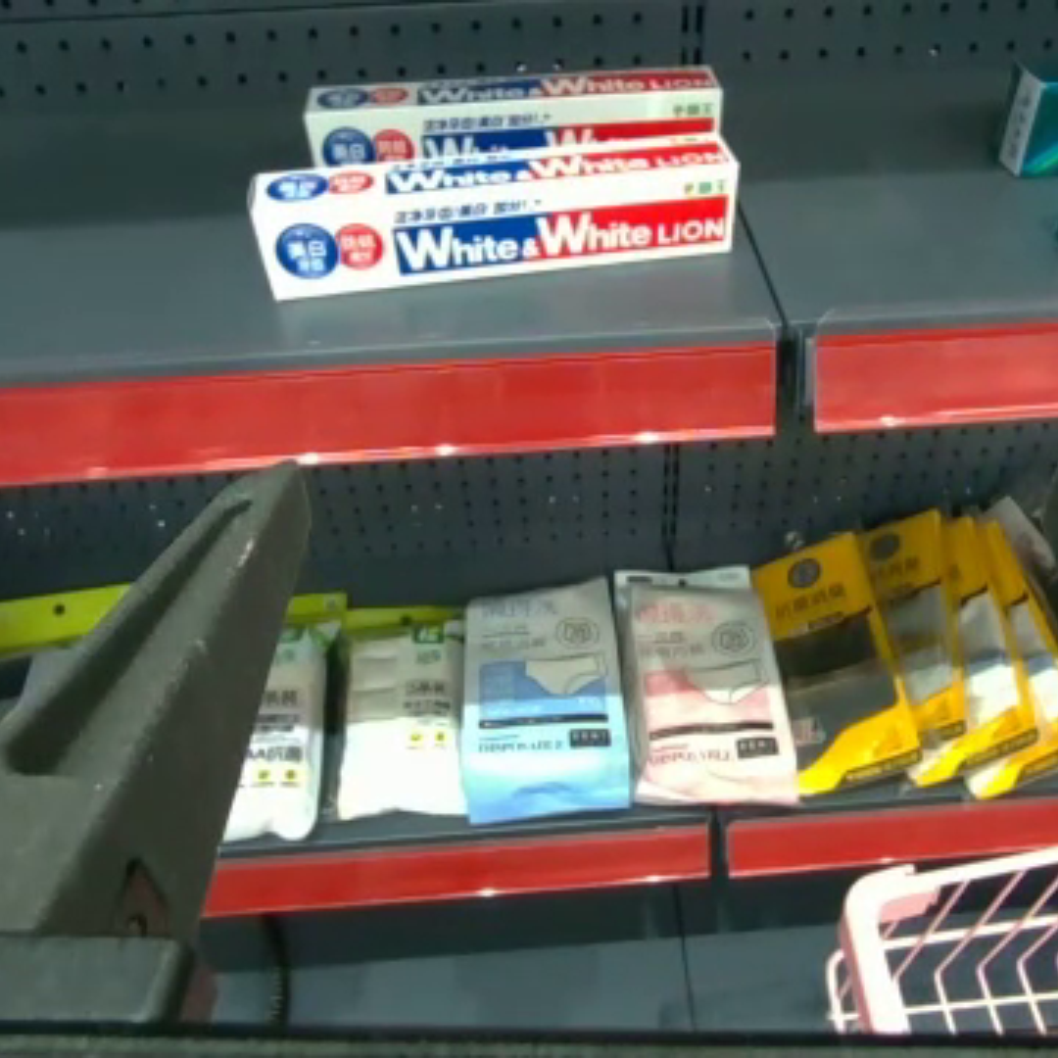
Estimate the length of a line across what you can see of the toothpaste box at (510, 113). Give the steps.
Real span: about 20.6 cm
Edge pixels: (306, 128), (720, 99)
Apparent span = sqrt((720 - 306)^2 + (128 - 99)^2) = 415 px
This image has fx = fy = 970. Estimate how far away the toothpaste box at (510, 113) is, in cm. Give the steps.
Depth = focal length * real span / apparent span = 970 * 20.6 / 415 = 48.1 cm
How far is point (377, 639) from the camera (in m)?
0.803
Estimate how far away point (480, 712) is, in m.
0.711
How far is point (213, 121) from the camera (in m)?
0.583
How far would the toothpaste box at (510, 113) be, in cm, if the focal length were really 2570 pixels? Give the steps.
Depth = focal length * real span / apparent span = 2570 * 20.6 / 415 = 127.6 cm
